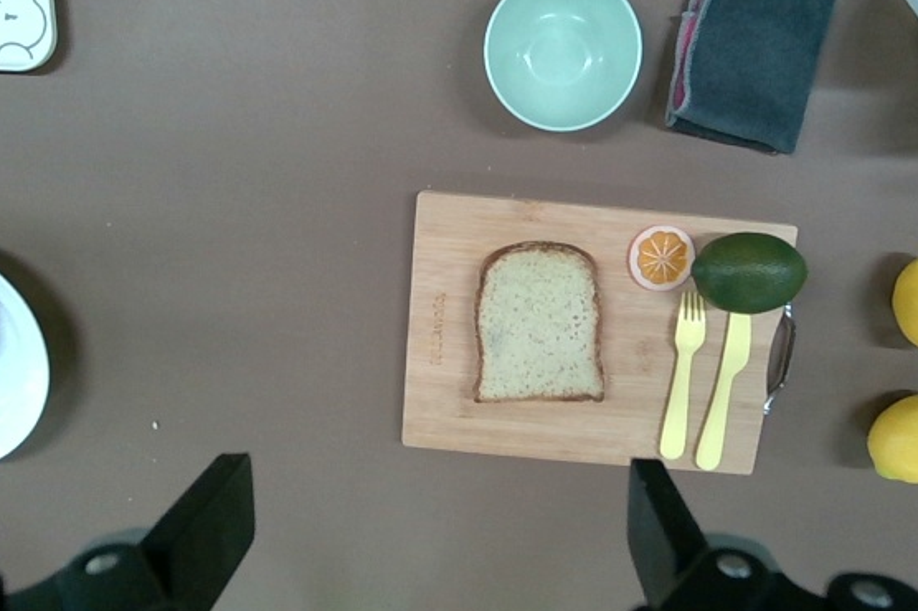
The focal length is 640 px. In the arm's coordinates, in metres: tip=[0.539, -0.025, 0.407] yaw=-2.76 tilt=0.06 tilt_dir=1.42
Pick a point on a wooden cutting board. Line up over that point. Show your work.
Wooden cutting board: pixel (461, 230)
Where the gripper would land: (486, 233)
Gap right in the picture ≈ -0.021 m
Gap up in the picture ≈ 0.002 m
Picture right, in the arm's axes = (cos(yaw), sin(yaw)) = (cos(-2.76), sin(-2.76)) = (-0.928, -0.372)
Picture up, in the arm's axes = (-sin(yaw), cos(yaw)) = (0.372, -0.928)
Move = gap right · picture right + gap up · picture up = -0.021 · (-0.928, -0.372) + 0.002 · (0.372, -0.928) = (0.020, 0.006) m
New position = tip + move = (0.539, -0.025) + (0.020, 0.006) = (0.559, -0.019) m
Distance to move = √(0.020² + 0.006²) = 0.021 m
Already lined up (within 0.02 m)? 0.021 ≥ 0.02, so no
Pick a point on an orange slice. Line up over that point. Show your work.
Orange slice: pixel (662, 250)
Where the gripper would land: (486, 233)
Gap right in the picture ≈ 0.153 m
Gap up in the picture ≈ -0.016 m
Picture right, in the arm's axes = (cos(yaw), sin(yaw)) = (cos(-2.76), sin(-2.76)) = (-0.928, -0.372)
Picture up, in the arm's axes = (-sin(yaw), cos(yaw)) = (0.372, -0.928)
Move = gap right · picture right + gap up · picture up = 0.153 · (-0.928, -0.372) + (-0.016) · (0.372, -0.928) = (-0.148, -0.042) m
New position = tip + move = (0.539, -0.025) + (-0.148, -0.042) = (0.391, -0.067) m
Distance to move = √((-0.148)² + (-0.042)²) = 0.154 m
Already lined up (within 0.02 m)? 0.154 ≥ 0.02, so no
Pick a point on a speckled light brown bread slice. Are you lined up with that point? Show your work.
Speckled light brown bread slice: pixel (539, 311)
Where the gripper would land: (486, 233)
Gap right in the picture ≈ 0.046 m
Gap up in the picture ≈ -0.071 m
Picture right, in the arm's axes = (cos(yaw), sin(yaw)) = (cos(-2.76), sin(-2.76)) = (-0.928, -0.372)
Picture up, in the arm's axes = (-sin(yaw), cos(yaw)) = (0.372, -0.928)
Move = gap right · picture right + gap up · picture up = 0.046 · (-0.928, -0.372) + (-0.071) · (0.372, -0.928) = (-0.069, 0.049) m
New position = tip + move = (0.539, -0.025) + (-0.069, 0.049) = (0.470, 0.024) m
Distance to move = √((-0.069)² + 0.049²) = 0.085 m
Lined up (within 0.02 m)? 0.085 ≥ 0.02, so no
